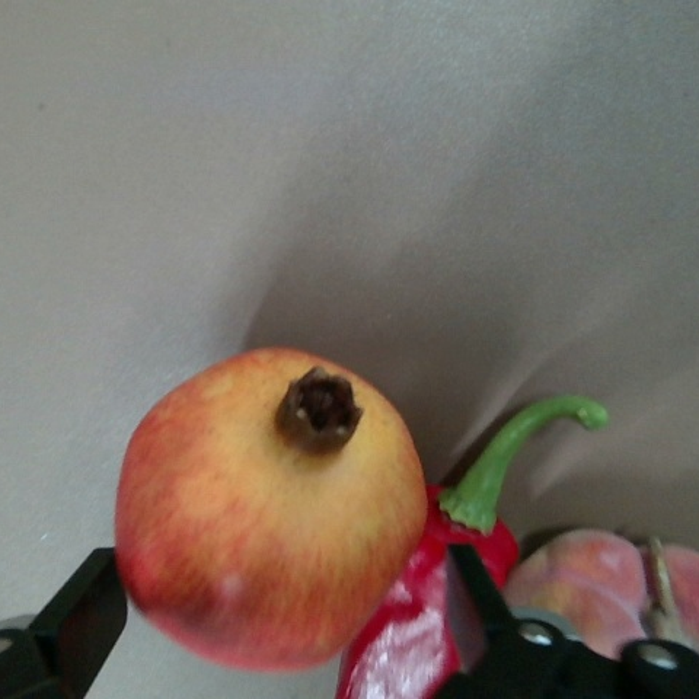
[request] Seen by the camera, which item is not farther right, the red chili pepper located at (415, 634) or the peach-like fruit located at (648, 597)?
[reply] the red chili pepper
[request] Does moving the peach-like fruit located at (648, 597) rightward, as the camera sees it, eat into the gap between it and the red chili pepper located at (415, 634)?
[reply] no
